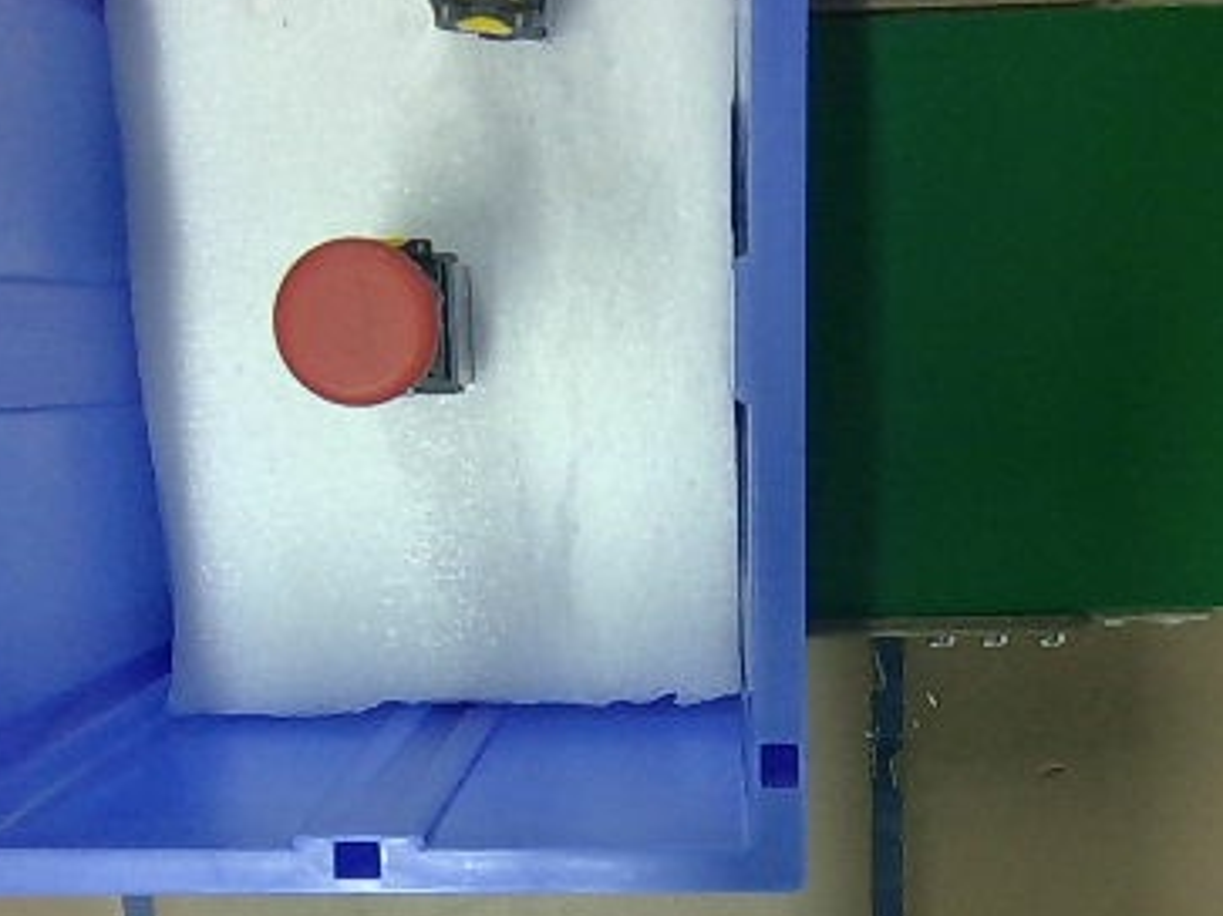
(1) The red button vs the white foam, which is nearer the lens?
Solution: The red button
(2) Would the red button go between two walls 0.72 inches apart? (yes/no)
Solution: No
